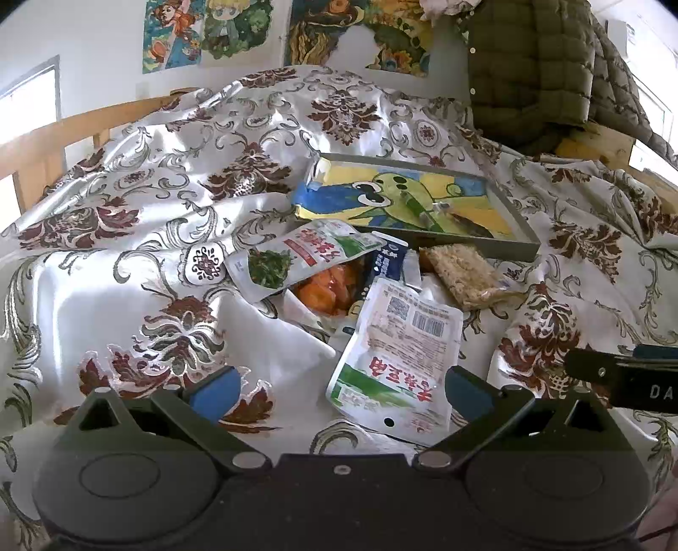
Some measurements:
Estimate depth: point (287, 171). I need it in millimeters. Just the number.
542
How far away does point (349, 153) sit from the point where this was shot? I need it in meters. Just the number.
0.631
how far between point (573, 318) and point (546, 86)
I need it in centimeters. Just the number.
69.3
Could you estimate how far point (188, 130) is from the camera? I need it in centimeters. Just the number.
55.3
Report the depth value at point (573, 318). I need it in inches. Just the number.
11.3
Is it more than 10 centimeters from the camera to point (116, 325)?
yes
